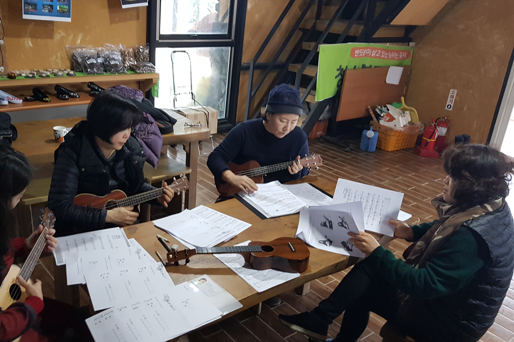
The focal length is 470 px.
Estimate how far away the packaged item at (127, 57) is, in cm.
484.3
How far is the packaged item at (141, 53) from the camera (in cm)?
491.9
